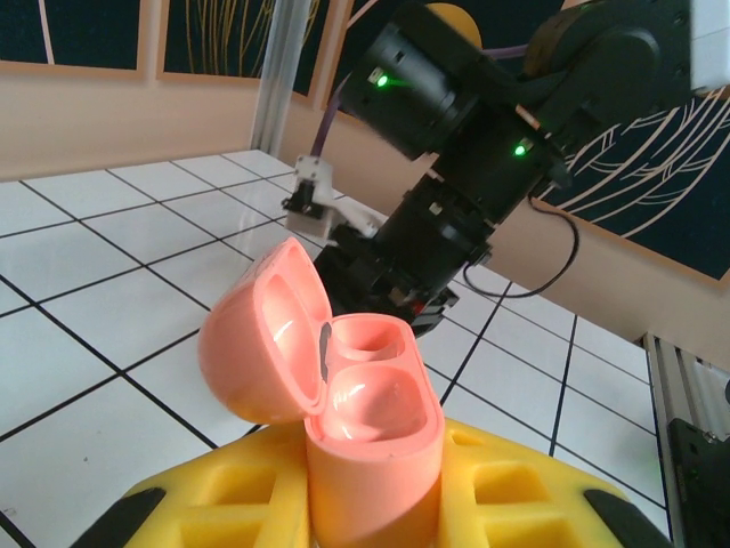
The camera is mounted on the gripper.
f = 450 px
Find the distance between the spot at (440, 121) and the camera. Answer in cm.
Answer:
24.3 cm.
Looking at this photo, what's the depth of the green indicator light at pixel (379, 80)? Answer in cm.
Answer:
23.6 cm.
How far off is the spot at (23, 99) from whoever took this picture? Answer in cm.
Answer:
49.4 cm.
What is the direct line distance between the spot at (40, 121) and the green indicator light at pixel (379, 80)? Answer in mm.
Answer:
483 mm.
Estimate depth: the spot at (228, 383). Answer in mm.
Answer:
64 mm.
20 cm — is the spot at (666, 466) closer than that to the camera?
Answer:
No.
